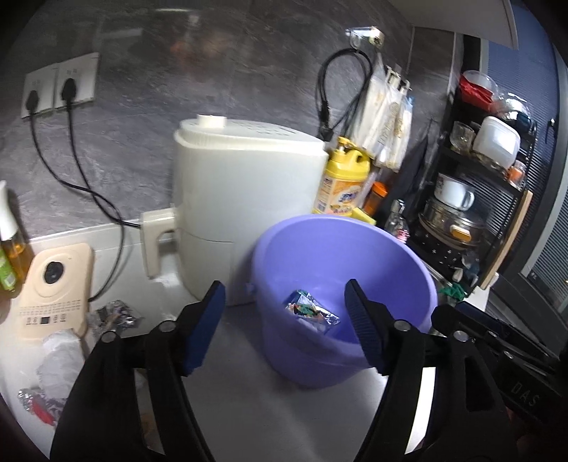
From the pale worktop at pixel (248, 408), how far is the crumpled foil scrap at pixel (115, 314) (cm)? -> Around 21.1 cm.
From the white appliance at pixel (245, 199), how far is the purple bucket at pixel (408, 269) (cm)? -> Around 20.9 cm.
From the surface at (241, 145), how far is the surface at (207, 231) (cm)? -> Around 10.4 cm.
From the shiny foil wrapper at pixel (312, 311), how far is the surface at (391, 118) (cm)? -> Around 52.4 cm.
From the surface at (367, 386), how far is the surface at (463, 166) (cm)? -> Around 75.5 cm.
